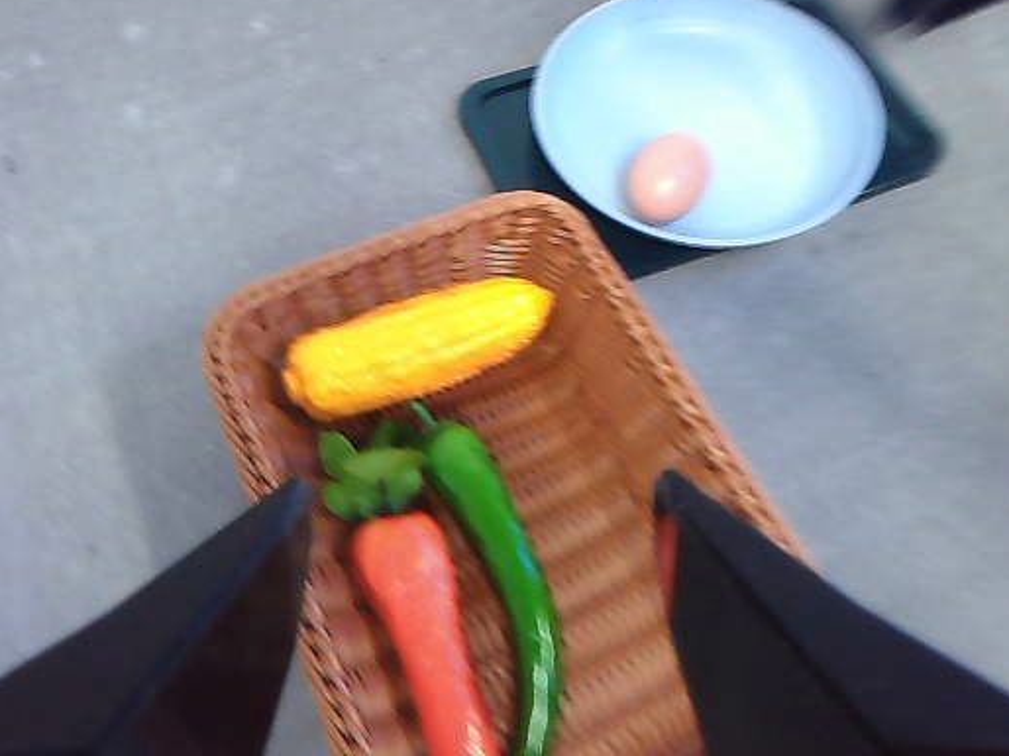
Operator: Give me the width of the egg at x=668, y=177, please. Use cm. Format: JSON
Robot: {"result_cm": 5.9}
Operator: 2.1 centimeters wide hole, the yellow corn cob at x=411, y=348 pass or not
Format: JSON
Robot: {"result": false}
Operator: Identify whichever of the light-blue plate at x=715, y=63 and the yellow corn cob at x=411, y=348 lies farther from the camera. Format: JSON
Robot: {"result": "light-blue plate"}
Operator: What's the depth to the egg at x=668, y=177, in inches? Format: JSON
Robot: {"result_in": 20.1}
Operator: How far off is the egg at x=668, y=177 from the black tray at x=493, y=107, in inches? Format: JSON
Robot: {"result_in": 5.1}
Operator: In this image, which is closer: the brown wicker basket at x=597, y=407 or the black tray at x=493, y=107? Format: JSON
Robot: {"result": "brown wicker basket"}
